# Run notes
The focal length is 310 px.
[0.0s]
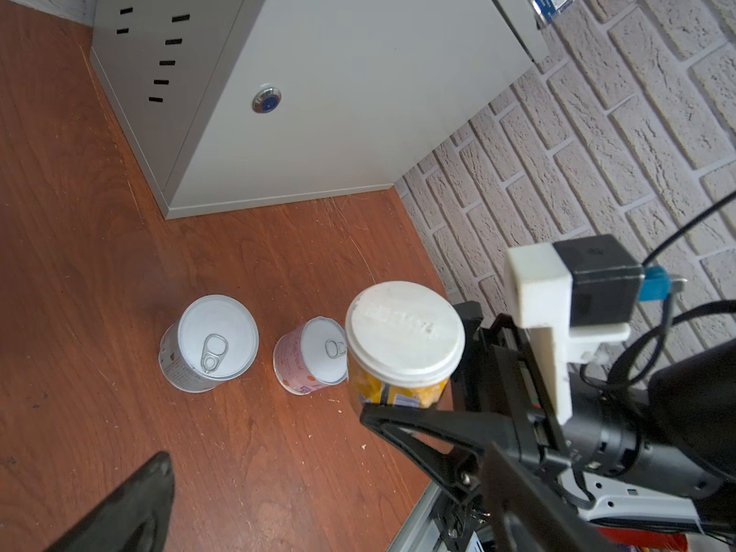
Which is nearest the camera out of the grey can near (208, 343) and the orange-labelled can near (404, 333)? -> The orange-labelled can.
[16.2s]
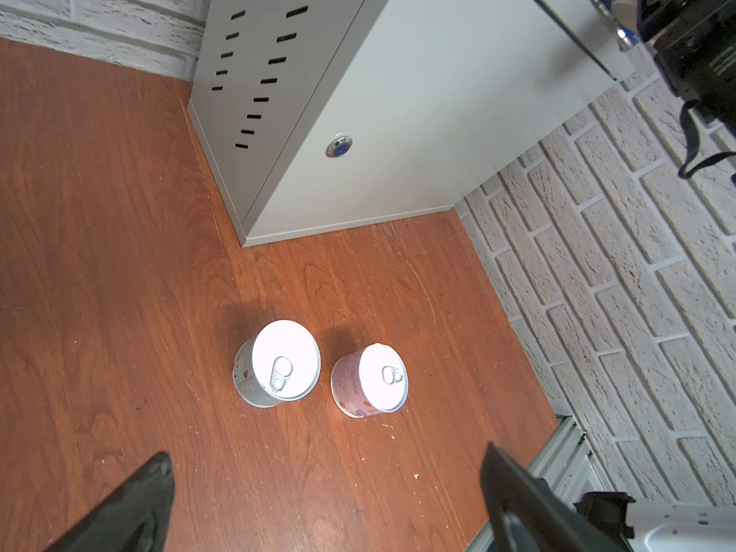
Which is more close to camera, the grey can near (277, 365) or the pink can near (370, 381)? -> The grey can.
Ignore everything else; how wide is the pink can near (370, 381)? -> 9.5 centimeters.
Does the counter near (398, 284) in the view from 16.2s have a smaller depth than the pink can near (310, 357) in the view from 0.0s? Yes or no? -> No.
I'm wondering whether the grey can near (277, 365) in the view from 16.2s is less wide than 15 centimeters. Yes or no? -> Yes.
